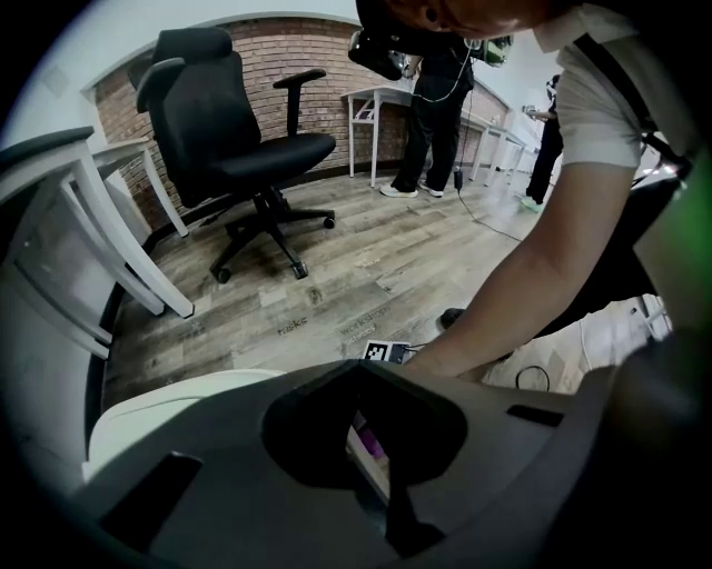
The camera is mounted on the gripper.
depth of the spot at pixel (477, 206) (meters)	1.15
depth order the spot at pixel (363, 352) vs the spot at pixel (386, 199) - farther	spot at pixel (386, 199)
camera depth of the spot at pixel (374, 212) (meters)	0.99
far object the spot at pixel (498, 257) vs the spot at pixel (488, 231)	spot at pixel (488, 231)
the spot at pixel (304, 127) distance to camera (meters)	1.07
